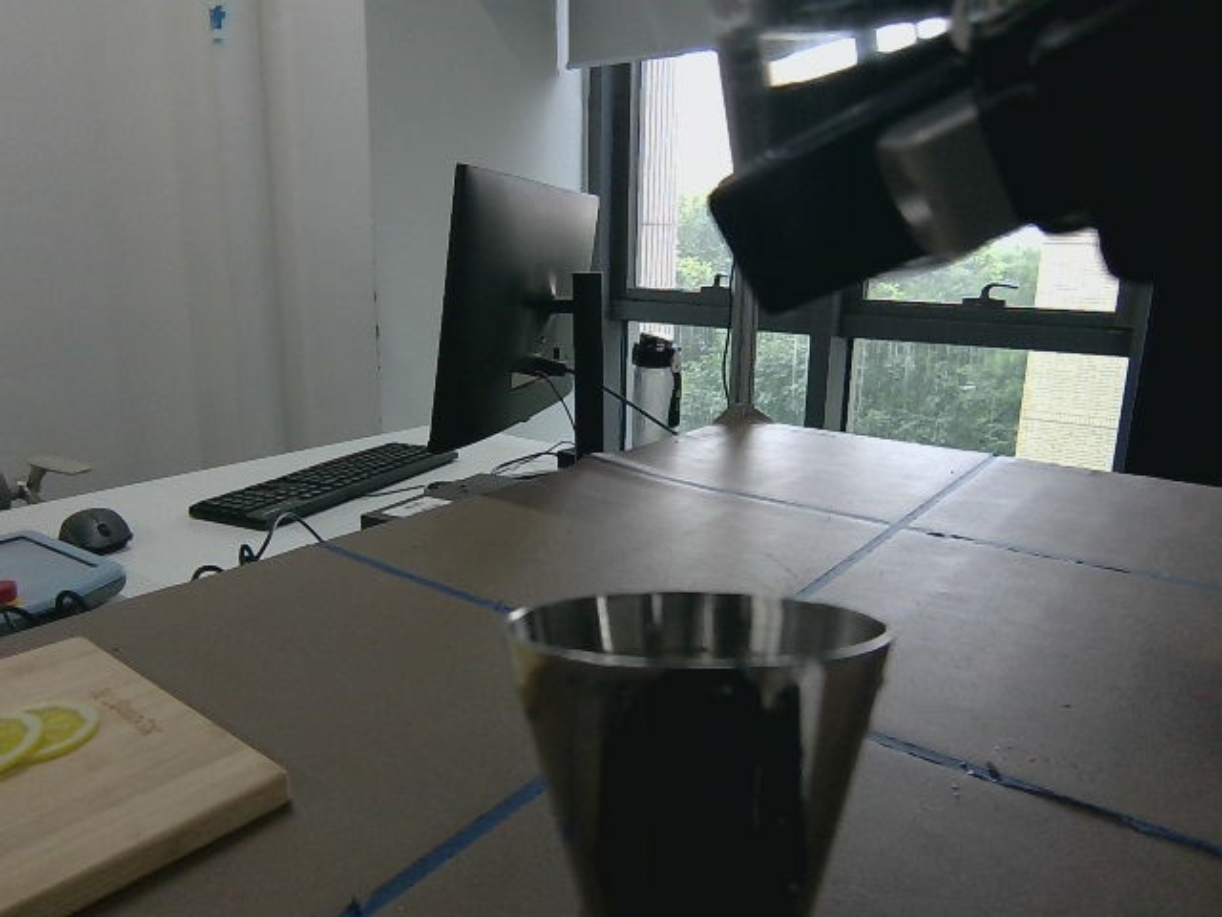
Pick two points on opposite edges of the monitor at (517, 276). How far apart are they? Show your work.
True span ≈ 31.2 cm
Opposite edges: (503, 430), (527, 180)
Span in the image = √((527 - 503)² + (430 - 180)²) = 251 px
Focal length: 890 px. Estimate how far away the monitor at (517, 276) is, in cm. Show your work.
Distance from the camera = focal length × true span / span in the image = 890 × 31.2 / 251 = 110.6 cm
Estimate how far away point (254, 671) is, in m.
0.569
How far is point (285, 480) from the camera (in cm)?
134.0
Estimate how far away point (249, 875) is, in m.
0.388
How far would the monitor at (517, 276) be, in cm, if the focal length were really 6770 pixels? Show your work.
Distance from the camera = focal length × true span / span in the image = 6770 × 31.2 / 251 = 841.5 cm
